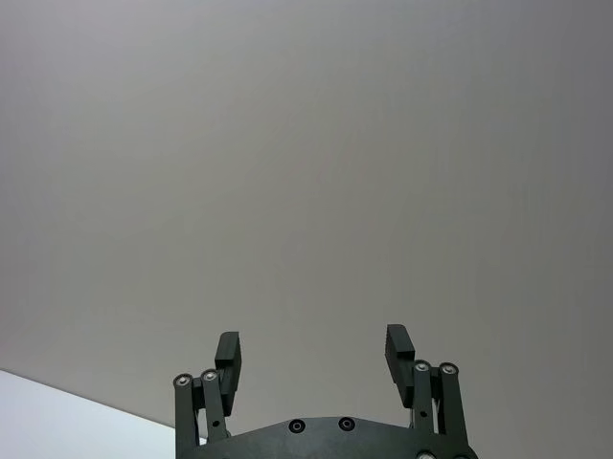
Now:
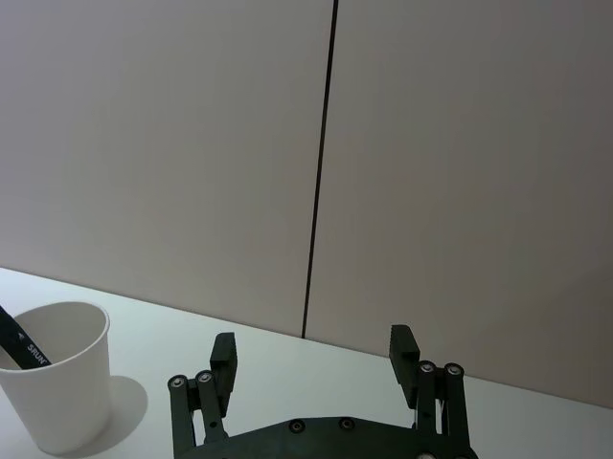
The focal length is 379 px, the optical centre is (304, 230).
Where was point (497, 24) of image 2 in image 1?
out of view
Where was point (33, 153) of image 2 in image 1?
[220, 280]
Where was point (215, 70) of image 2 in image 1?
[489, 155]
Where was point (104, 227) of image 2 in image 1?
[296, 373]
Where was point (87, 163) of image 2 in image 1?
[286, 290]
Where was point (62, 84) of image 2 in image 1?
[270, 198]
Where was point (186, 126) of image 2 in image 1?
[436, 233]
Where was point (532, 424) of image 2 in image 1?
out of view
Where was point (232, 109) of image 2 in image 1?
[515, 204]
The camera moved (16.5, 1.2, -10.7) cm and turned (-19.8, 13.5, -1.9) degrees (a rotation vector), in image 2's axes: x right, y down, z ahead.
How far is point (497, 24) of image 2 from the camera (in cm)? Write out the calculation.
Same point in image 1: out of view, so can't triangulate
Estimated depth: about 29.8 cm
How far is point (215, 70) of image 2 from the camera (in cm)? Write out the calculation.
Same point in image 1: (489, 155)
Lens distortion: small
Without the rotation = (489, 155) rotated by (19.8, -13.5, 1.9) degrees = (409, 22)
Disparity in x = 409 - 215 = 194 px
Pixels from centre = 409 - 304 = 105 px
Depth = (focal length * move right - pixels from centre * move ahead) / disparity = (379 * 16.5 - 105 * (-10.7)) / 194 = (6253.5 - (-1123.5)) / 194 = 7377 / 194 = 38.0 cm
